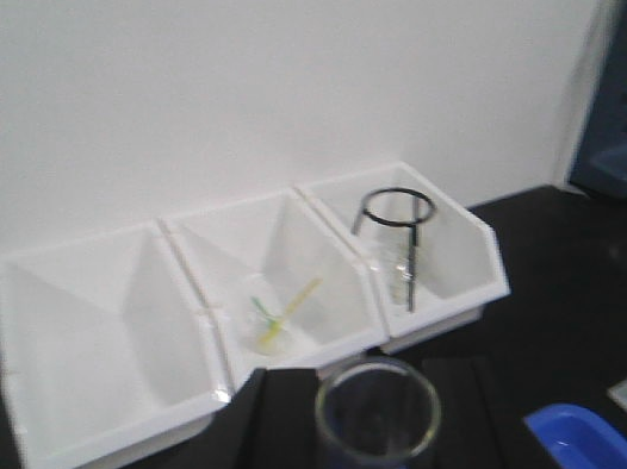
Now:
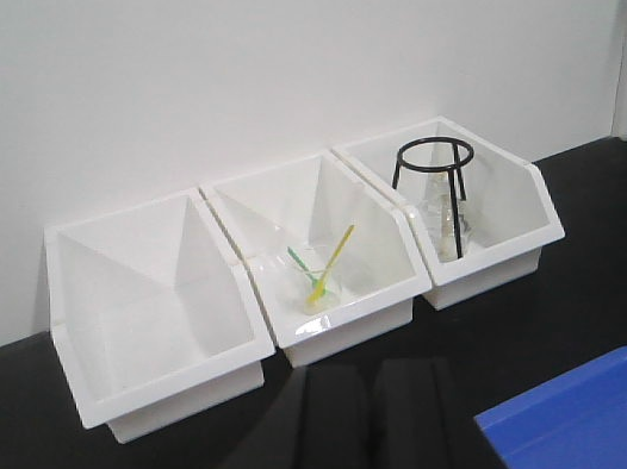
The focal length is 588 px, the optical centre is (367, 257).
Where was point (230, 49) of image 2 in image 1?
[204, 89]
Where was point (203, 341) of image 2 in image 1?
[156, 376]
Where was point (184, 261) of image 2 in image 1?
[138, 290]
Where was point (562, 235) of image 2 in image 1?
[507, 292]
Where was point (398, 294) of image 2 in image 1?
[354, 344]
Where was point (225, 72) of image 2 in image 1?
[197, 110]
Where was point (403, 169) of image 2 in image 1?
[365, 218]
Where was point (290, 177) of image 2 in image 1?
[251, 213]
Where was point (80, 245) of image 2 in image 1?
[33, 273]
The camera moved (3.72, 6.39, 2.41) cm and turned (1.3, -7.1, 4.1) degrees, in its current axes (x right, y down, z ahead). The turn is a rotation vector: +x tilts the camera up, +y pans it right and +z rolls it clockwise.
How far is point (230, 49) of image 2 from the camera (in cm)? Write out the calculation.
Match in image 1: (204, 89)
Lens distortion: small
Without the rotation = (204, 89) rotated by (-1.3, 7.1, -4.1) degrees = (270, 117)
Shift in y = 117 - 49 = 68 px
Pixels from centre = 117 - 257 = -140 px
Depth = (focal length * move down - pixels from centre * move ahead) / shift = (588 * 6.39 - (-140) * 2.41) / 68 = (3757.32 - (-337.4)) / 68 = 4094.72 / 68 = 60.2 cm
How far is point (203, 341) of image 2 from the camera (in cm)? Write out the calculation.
Match in image 1: (156, 376)
Lens distortion: small
Without the rotation = (156, 376) rotated by (-1.3, 7.1, -4.1) degrees = (243, 397)
Shift in y = 397 - 341 = 56 px
Pixels from centre = 397 - 257 = 140 px
Depth = (focal length * move down - pixels from centre * move ahead) / shift = (588 * 6.39 - 140 * 2.41) / 56 = (3757.32 - 337.4) / 56 = 3419.92 / 56 = 61.1 cm
